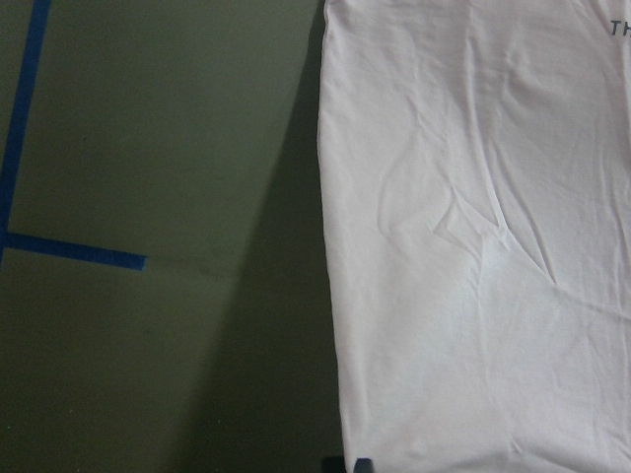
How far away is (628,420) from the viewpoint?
1.004 feet

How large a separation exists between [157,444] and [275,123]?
22.0 centimetres

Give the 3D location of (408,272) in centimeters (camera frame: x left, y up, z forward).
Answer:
(-5.8, -2.1, 28.7)

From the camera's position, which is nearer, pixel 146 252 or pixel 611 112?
pixel 146 252

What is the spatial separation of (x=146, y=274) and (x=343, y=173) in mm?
141

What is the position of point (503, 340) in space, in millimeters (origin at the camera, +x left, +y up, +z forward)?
(-122, -66, 299)

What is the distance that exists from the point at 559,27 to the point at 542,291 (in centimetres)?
17.8

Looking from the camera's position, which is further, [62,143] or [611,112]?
[611,112]

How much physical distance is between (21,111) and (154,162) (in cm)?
8.6

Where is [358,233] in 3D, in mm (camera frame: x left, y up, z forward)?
(-27, 4, 287)

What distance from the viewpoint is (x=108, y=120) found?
11.38 inches

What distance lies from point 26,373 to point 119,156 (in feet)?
0.489

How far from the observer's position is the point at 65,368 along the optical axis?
289 millimetres

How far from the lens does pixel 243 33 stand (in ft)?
0.964

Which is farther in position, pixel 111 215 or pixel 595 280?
pixel 595 280

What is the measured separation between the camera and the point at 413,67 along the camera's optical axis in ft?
0.990

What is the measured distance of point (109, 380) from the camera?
0.955 feet

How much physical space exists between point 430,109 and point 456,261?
101mm

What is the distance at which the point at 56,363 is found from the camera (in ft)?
0.946

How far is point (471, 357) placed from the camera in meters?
0.290

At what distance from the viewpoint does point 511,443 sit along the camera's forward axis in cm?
28.1
